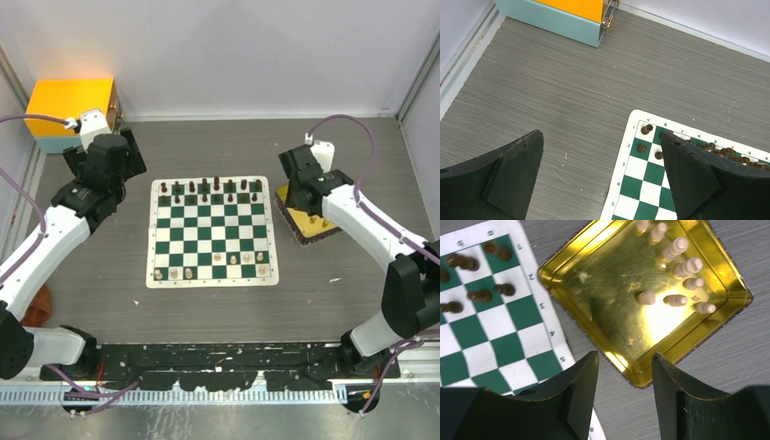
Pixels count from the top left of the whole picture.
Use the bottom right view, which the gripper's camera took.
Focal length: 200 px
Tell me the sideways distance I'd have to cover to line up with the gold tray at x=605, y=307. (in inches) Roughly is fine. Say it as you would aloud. One inch left
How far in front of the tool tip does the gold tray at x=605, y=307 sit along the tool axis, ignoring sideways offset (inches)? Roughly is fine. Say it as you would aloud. Four inches
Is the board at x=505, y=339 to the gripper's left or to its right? Left
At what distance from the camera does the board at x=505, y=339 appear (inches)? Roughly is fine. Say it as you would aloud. Ten inches
